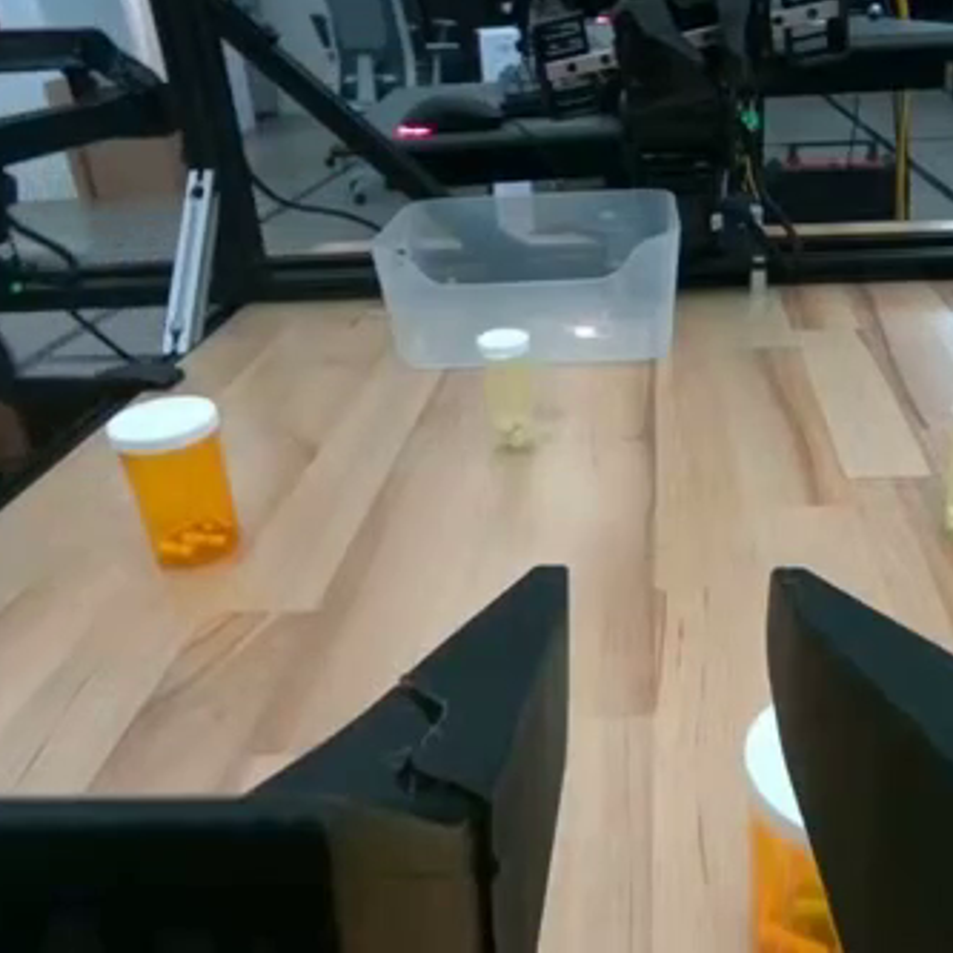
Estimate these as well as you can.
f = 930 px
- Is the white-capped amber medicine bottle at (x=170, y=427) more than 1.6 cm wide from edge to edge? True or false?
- True.
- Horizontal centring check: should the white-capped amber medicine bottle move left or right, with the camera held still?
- Right.
